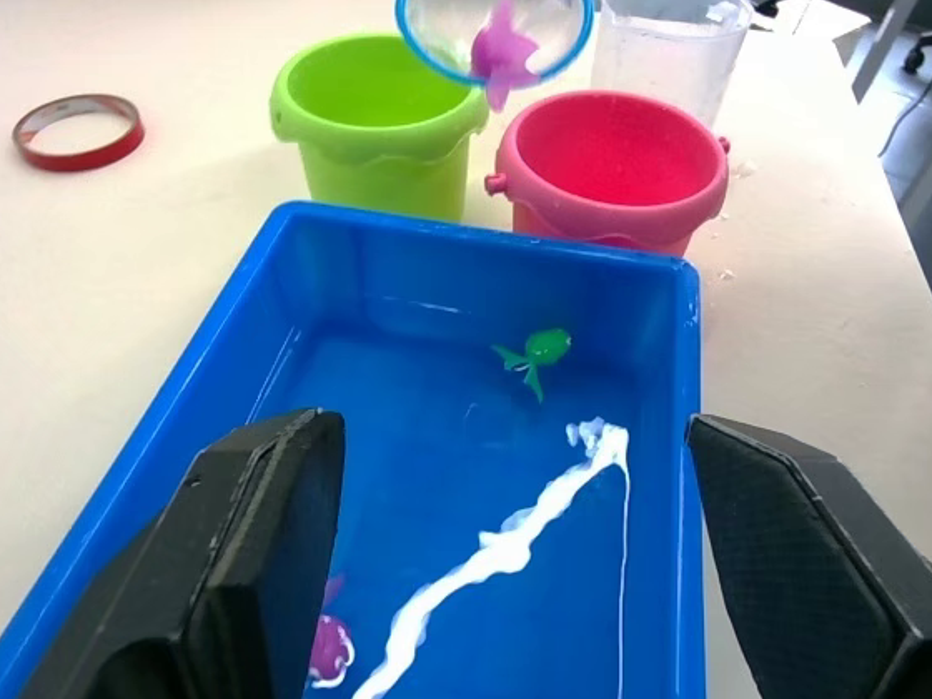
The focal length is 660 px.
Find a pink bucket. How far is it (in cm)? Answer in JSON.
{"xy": [603, 167], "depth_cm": 35.5}
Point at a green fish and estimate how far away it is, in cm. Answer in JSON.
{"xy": [548, 345], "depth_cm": 30.2}
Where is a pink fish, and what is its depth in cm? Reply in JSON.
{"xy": [503, 50], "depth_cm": 27.8}
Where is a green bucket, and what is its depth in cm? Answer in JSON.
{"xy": [381, 145], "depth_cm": 30.3}
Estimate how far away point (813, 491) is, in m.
0.067
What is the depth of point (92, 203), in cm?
41.1
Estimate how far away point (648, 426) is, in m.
0.269
